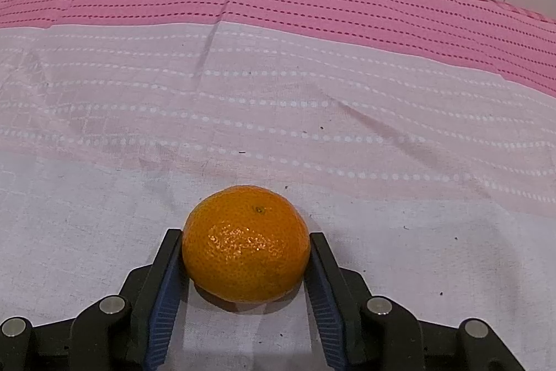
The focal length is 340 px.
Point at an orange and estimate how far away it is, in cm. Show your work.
Pixel: (245, 239)
Endpoints: (182, 244), (309, 244)
Size in the image = 309 − 182 = 127 px
Physical size ≈ 3.9 cm
Distance from the camera = focal length × physical size ÷ size in the image = 340 × 3.9 ÷ 127 = 10.4 cm
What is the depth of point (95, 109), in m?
0.17
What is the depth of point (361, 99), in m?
0.17
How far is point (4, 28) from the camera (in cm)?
23.7
